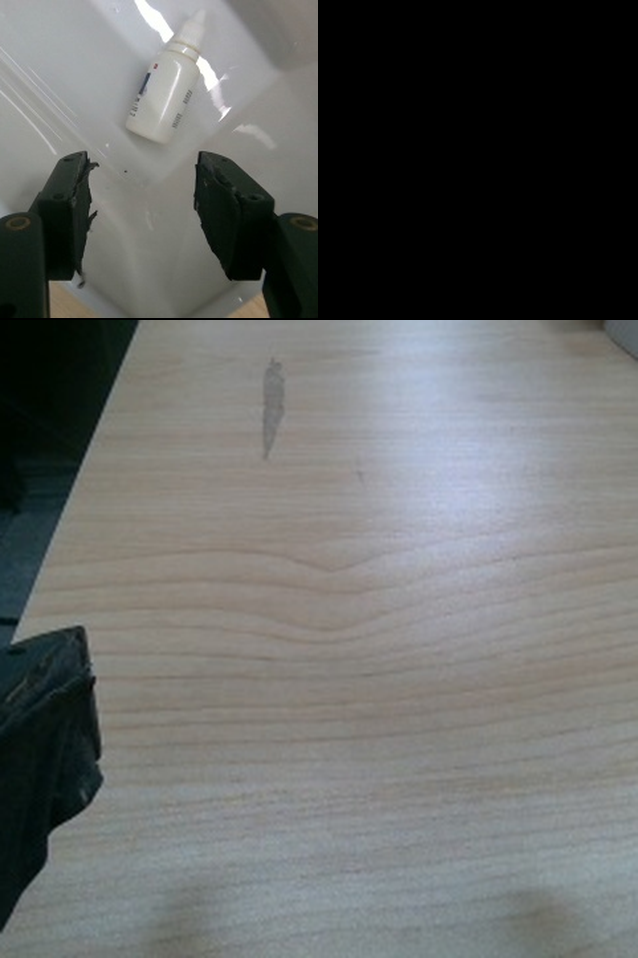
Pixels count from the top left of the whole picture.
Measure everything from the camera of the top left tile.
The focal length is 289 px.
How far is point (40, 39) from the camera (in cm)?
19.1
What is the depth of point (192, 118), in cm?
20.1
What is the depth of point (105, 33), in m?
0.190
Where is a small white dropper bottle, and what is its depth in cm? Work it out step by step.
Location: (167, 86)
Edges: (152, 64), (195, 83)
Apparent span = √((195 − 152)² + (83 − 64)²) = 47 px
Actual span ≈ 2.8 cm
Distance from the camera = focal length × actual span ÷ apparent span = 289 × 2.8 ÷ 47 = 17.2 cm
